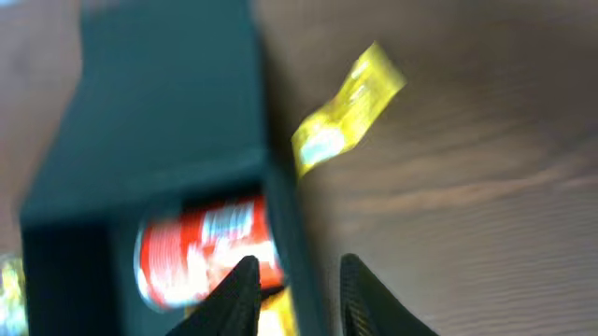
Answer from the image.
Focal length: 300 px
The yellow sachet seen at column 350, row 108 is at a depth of 24.5 cm.
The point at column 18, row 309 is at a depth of 28.3 cm.
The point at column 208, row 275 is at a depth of 20.7 cm.
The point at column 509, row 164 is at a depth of 24.4 cm.
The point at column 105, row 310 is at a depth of 27.1 cm.
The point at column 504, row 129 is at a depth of 24.8 cm.
